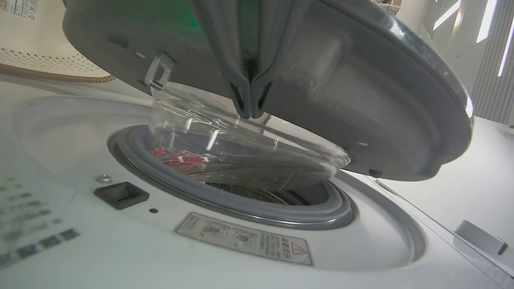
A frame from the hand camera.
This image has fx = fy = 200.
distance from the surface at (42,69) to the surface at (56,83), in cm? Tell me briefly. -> About 3.1 cm.
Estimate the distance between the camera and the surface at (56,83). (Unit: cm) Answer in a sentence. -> I'd say 34.6 cm.
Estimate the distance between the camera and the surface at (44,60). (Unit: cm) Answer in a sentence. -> It's 35.8 cm away.
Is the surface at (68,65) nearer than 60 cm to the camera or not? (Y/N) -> Y.
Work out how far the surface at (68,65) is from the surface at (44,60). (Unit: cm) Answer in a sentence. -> I get 4.6 cm.
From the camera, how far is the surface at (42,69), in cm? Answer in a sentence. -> It's roughly 33.2 cm from the lens.
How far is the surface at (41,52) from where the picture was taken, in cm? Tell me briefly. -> Approximately 37.2 cm.
